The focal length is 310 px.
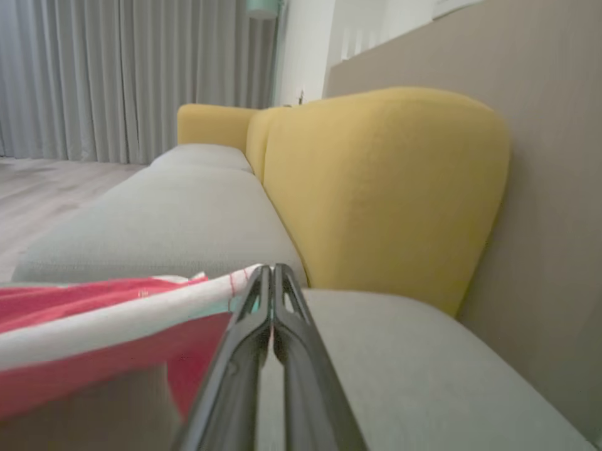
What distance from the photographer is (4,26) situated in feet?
9.102

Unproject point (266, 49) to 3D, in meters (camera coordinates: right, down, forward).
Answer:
(-0.379, -1.912, 3.473)

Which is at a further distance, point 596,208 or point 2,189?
point 2,189

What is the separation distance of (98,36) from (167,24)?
0.705m

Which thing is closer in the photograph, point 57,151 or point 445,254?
point 445,254

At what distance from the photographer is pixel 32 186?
211.1 cm

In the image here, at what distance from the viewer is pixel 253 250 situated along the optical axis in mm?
633

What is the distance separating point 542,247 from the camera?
544 millimetres

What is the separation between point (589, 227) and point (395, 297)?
11.61 inches

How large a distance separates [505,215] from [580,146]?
153 mm

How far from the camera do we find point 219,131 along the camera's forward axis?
2704mm

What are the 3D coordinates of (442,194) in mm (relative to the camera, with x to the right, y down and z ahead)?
(238, -51, 556)

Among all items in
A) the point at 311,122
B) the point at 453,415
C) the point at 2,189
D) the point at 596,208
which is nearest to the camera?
the point at 453,415

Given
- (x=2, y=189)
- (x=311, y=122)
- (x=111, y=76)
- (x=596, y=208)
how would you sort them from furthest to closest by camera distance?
(x=111, y=76), (x=2, y=189), (x=311, y=122), (x=596, y=208)

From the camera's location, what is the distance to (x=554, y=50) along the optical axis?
0.561m

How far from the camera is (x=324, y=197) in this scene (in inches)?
24.90

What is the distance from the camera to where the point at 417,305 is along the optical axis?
488 mm

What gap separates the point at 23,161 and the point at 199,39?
2253mm

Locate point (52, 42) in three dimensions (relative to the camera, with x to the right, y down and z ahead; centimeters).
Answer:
(-248.9, -186.3, 293.1)

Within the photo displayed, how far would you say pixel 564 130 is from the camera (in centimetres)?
53.2

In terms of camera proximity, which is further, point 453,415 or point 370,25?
point 370,25

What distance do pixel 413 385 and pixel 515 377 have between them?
14.1 cm

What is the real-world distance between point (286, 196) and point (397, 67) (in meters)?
0.552
